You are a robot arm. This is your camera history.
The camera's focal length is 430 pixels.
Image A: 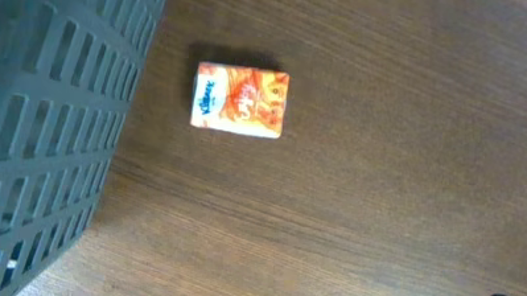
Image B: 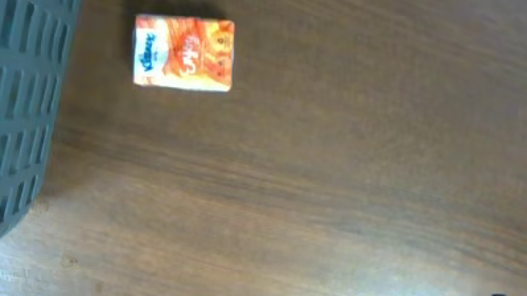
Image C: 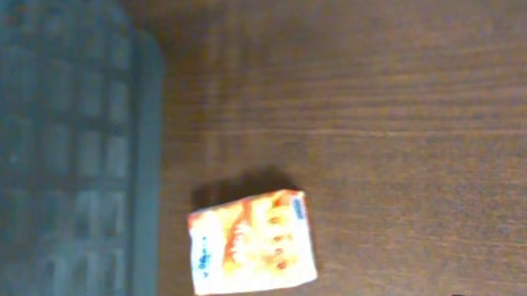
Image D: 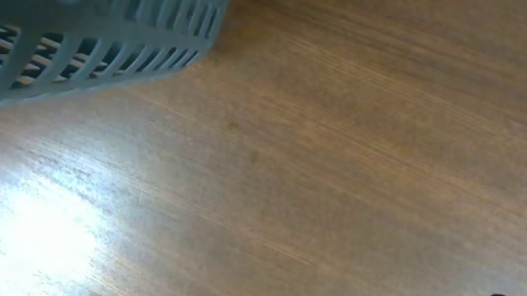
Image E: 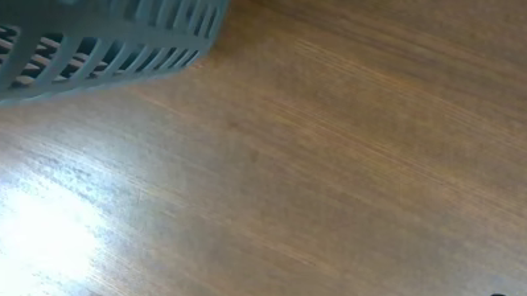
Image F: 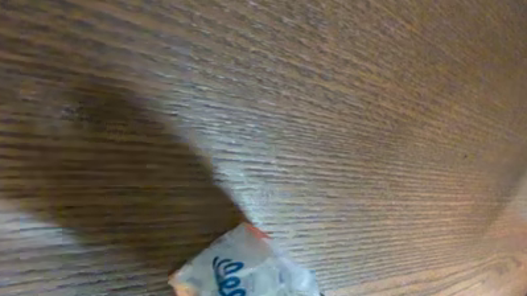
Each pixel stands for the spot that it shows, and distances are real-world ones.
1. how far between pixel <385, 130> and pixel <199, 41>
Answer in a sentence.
The distance of pixel <385, 130> from pixel <199, 41> is about 73 millimeters.
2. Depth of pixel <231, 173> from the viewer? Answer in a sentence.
From the lens, pixel <231, 173> is about 98 millimeters away.
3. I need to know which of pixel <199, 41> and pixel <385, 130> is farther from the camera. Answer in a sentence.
Out of pixel <199, 41> and pixel <385, 130>, the one further from the camera is pixel <385, 130>.
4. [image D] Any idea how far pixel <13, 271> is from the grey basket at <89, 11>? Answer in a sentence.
The distance from pixel <13, 271> to the grey basket at <89, 11> is 374 millimeters.
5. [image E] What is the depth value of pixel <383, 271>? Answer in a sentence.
The estimated depth of pixel <383, 271> from the camera is 341 millimeters.
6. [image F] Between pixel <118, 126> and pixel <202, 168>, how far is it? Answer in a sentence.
distance from pixel <202, 168> to pixel <118, 126> is roughly 22 millimeters
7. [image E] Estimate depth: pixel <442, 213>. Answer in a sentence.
Pixel <442, 213> sits 325 millimeters from the camera.
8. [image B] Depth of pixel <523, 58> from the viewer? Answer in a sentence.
The distance between the camera and pixel <523, 58> comes out to 376 millimeters.
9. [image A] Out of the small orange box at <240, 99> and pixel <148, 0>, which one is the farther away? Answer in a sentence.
Comparing the small orange box at <240, 99> with pixel <148, 0>, the object at greater depth is the small orange box at <240, 99>.
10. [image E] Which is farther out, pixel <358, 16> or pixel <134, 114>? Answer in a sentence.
Of the two, pixel <358, 16> and pixel <134, 114>, the farther is pixel <134, 114>.
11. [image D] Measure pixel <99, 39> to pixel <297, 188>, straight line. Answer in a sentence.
A straight line from pixel <99, 39> to pixel <297, 188> would be 213 millimeters long.
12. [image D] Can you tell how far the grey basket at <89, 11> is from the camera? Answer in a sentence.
Relative to the camera, the grey basket at <89, 11> sits at a depth of 158 millimeters.
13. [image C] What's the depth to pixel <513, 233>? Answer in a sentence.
Pixel <513, 233> lies at roughly 197 millimeters from the camera.
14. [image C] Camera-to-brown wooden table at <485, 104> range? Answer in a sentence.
The image puts the brown wooden table at <485, 104> at a depth of 210 millimeters.
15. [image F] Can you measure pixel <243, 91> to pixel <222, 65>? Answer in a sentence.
The distance from pixel <243, 91> to pixel <222, 65> is 8 millimeters.
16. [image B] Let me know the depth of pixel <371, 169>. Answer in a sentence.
The estimated depth of pixel <371, 169> from the camera is 377 millimeters.
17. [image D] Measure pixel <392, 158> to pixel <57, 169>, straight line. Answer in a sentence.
Pixel <392, 158> and pixel <57, 169> are 302 millimeters apart.
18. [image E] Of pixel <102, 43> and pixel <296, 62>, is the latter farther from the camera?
yep
